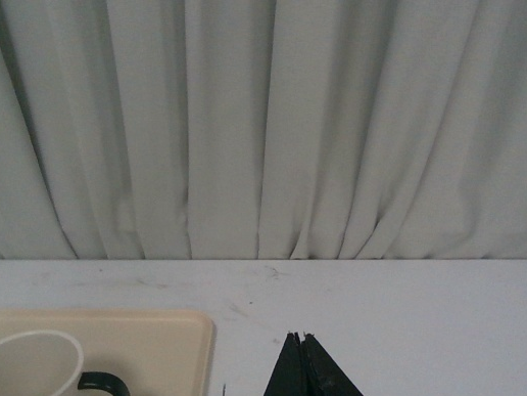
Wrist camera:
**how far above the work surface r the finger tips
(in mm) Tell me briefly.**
The tips are 265 millimetres up.

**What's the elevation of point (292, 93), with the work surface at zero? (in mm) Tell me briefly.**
It's 249 millimetres up.

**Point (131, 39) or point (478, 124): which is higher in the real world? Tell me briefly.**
Point (131, 39) is higher.

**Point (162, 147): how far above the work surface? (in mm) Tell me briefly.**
It's 189 millimetres up.

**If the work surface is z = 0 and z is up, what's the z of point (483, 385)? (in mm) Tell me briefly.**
It's 0 millimetres up.

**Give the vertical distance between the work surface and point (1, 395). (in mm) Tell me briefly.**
It's 64 millimetres up.

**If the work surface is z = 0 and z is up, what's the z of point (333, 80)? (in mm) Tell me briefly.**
It's 261 millimetres up.

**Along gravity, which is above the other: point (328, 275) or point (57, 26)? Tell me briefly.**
It's point (57, 26).

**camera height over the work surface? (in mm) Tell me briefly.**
It's 336 millimetres up.

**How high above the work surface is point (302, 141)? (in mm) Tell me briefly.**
Its height is 194 millimetres.

